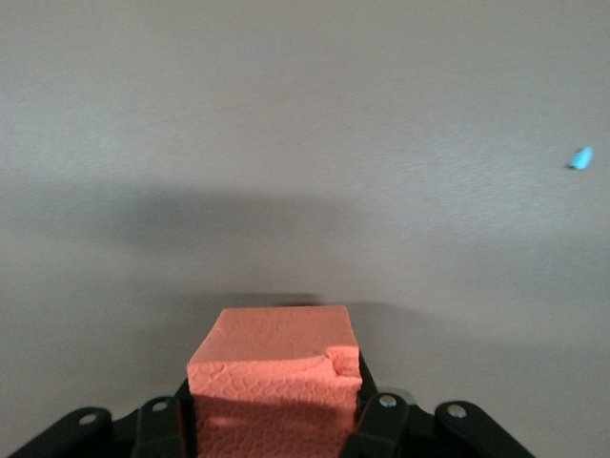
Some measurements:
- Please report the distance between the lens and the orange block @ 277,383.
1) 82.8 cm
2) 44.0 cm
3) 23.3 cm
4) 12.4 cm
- 4
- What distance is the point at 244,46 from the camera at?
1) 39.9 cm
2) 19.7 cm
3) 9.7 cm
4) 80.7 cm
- 2
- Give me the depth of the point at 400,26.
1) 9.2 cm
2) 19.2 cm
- 2
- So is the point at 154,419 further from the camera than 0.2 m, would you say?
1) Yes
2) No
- 2
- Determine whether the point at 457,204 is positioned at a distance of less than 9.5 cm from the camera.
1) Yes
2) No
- 2
